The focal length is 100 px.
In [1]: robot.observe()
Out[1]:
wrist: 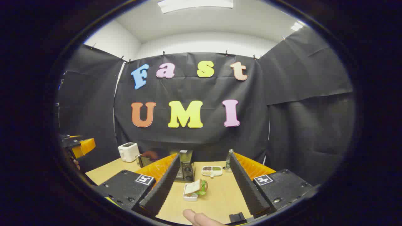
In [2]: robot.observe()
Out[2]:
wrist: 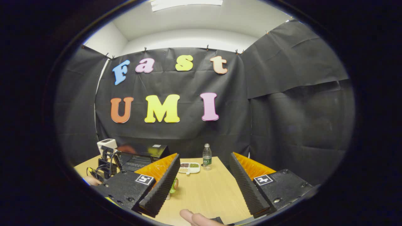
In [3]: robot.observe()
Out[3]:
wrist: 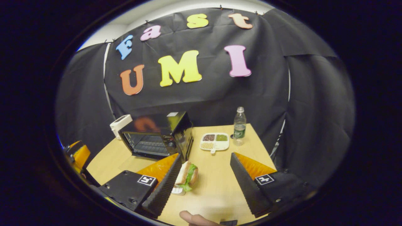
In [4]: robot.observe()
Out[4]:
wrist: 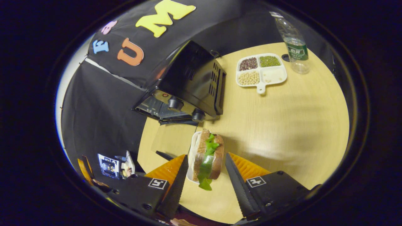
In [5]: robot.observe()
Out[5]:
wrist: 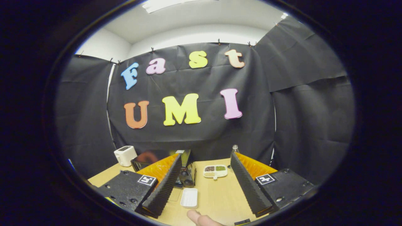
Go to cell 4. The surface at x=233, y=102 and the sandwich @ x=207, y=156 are 201 millimetres apart.
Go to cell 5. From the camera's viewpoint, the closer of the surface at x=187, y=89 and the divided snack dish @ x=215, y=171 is the divided snack dish @ x=215, y=171.
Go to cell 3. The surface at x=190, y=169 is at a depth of 289 millimetres.
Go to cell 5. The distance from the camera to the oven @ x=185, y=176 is 414 millimetres.
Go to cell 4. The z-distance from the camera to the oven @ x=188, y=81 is 201 millimetres.
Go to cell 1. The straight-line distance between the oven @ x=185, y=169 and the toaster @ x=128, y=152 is 589 millimetres.
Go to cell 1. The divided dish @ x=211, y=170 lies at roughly 680 millimetres from the camera.
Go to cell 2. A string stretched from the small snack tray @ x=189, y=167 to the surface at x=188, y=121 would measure 486 millimetres.
